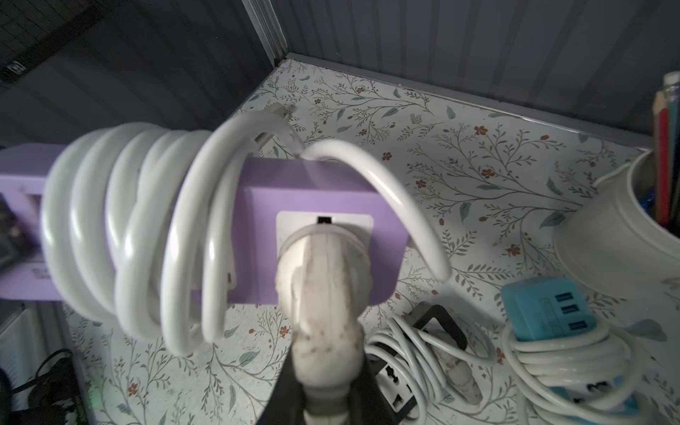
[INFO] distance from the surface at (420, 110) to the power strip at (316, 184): 41 centimeters.
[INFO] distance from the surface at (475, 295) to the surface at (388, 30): 44 centimeters.
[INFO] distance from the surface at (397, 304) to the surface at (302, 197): 27 centimeters.
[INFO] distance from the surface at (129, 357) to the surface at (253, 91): 60 centimeters.
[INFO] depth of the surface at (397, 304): 30 centimeters.
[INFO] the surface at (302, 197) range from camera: 8 centimeters.
